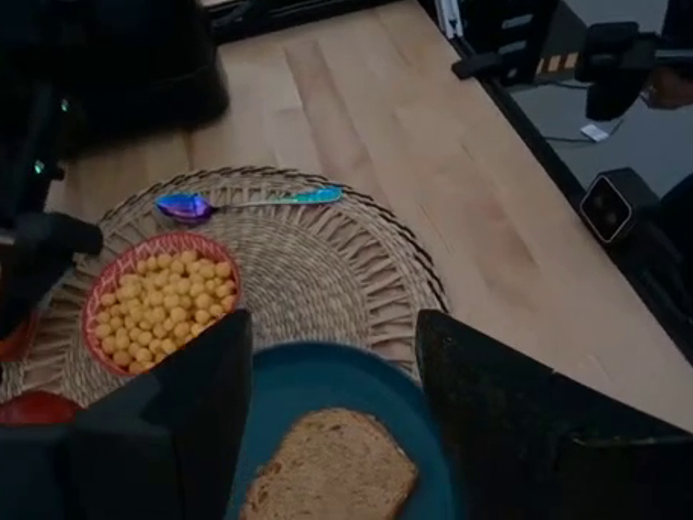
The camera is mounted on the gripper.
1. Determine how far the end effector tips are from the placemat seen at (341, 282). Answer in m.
0.309
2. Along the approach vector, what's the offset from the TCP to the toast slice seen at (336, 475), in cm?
14.8
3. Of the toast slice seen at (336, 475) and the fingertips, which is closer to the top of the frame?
the fingertips
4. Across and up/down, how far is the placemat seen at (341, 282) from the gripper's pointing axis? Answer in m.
right 0.025, down 0.112
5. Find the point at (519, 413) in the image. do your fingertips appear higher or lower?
higher
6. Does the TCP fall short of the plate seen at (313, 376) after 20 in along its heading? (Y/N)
N
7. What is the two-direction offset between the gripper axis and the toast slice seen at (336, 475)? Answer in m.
right 0.014, down 0.185
